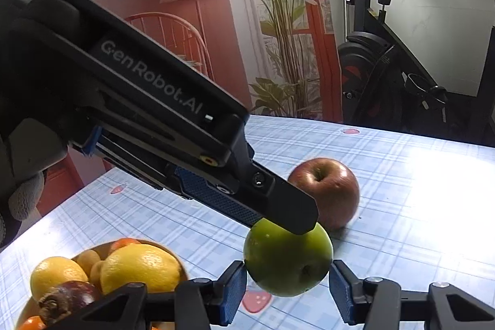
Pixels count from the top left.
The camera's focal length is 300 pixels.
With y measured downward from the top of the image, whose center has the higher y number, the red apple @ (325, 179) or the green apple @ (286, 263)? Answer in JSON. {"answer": "the green apple"}
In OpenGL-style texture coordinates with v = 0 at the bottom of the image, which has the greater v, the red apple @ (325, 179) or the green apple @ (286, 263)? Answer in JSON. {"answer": "the red apple"}
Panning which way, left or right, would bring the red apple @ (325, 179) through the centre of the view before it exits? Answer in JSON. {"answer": "right"}
